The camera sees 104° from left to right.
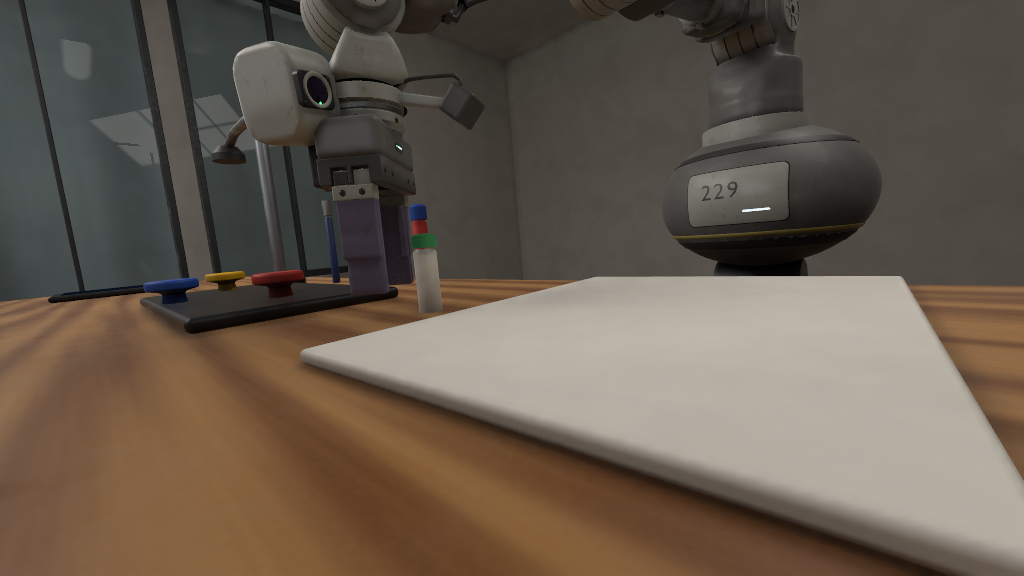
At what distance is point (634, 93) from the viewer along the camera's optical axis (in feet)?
14.673

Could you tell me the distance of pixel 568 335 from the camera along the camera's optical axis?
0.198 m

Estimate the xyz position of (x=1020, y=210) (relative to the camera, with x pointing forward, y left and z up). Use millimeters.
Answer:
(2759, -3474, 529)

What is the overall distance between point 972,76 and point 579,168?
3.278m

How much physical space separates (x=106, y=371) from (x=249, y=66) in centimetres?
21.7

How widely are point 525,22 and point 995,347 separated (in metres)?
5.453

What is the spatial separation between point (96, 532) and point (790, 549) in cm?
14.2

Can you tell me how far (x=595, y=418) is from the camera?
0.351 ft

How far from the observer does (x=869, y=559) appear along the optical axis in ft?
0.217

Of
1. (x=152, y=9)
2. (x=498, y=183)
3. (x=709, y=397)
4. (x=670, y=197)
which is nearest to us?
(x=709, y=397)

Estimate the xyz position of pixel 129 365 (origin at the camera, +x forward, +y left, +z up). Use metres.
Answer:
(0.246, 0.233, -0.047)

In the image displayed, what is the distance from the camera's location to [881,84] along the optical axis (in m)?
3.133

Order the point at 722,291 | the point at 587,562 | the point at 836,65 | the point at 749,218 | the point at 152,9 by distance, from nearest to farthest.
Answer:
the point at 587,562 → the point at 722,291 → the point at 749,218 → the point at 152,9 → the point at 836,65

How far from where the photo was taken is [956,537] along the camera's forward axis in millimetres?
60

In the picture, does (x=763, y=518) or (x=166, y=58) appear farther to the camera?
(x=166, y=58)

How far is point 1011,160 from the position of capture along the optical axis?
2.755m

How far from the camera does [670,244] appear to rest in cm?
443.7

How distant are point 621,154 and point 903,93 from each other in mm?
2347

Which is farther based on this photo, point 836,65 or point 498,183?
point 498,183

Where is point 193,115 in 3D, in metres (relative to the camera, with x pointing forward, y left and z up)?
(2.945, 2.323, 1.258)

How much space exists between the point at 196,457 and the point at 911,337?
0.815 feet

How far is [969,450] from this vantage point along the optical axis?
0.262 ft
